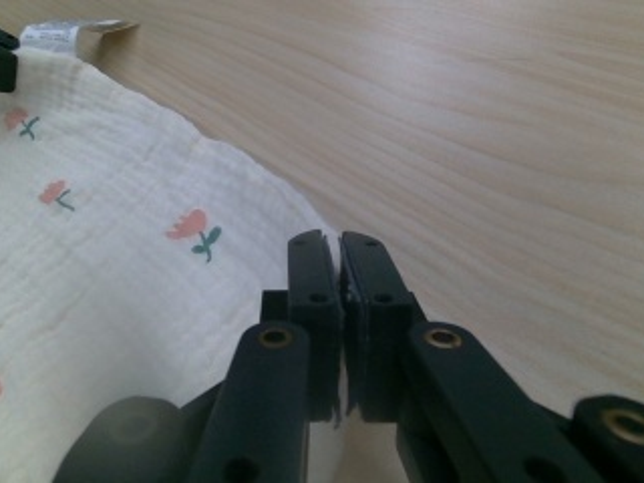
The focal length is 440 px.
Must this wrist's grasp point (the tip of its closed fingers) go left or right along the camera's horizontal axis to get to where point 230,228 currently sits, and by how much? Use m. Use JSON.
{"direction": "left", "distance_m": 0.036}

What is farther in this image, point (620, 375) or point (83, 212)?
point (83, 212)

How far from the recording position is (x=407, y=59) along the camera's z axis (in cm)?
21.4

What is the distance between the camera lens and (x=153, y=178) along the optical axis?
191 mm

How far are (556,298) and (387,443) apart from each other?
6.7 cm

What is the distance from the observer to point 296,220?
0.527 feet

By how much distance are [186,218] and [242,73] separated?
10.1 cm

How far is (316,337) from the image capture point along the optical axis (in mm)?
76

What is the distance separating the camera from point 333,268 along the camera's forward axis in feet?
0.292

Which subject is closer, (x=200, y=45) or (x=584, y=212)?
(x=584, y=212)

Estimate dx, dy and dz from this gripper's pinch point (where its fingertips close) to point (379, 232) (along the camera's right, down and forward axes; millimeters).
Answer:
(19, -10, 47)

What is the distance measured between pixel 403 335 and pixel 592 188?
4.66 inches

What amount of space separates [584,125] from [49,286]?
8.51 inches

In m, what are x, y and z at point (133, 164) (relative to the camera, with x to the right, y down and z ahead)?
(-0.088, -0.036, 0.198)

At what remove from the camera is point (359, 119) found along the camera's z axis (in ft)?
0.642

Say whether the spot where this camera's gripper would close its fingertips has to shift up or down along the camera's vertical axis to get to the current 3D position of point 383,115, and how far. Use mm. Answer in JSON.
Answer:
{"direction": "up", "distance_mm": 62}

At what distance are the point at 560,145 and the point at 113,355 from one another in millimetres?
174

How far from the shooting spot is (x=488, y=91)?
0.192 meters

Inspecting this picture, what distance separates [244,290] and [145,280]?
4.2 centimetres

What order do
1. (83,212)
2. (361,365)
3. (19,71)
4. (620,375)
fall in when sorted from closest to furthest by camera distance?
1. (361,365)
2. (620,375)
3. (83,212)
4. (19,71)

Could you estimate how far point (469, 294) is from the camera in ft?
0.463

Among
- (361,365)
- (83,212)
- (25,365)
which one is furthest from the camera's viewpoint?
(83,212)

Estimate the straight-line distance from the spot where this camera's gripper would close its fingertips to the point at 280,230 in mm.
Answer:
50

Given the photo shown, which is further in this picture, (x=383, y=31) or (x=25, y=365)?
(x=383, y=31)

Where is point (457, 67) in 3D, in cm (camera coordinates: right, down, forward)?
(6.2, -8.0, 20.4)

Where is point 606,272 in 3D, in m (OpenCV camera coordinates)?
(0.086, 0.010, 0.138)

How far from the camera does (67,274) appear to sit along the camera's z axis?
167mm
